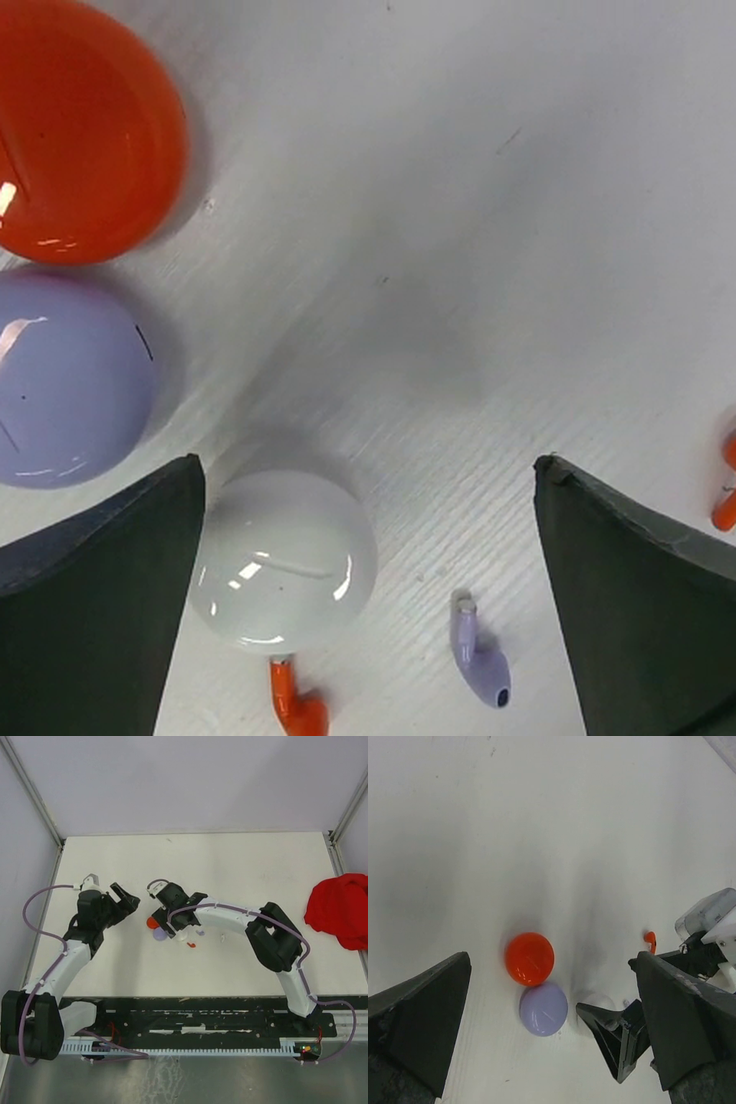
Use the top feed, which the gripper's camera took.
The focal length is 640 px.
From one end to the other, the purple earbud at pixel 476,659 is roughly 3 centimeters.
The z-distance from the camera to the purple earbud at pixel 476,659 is 19 centimeters.
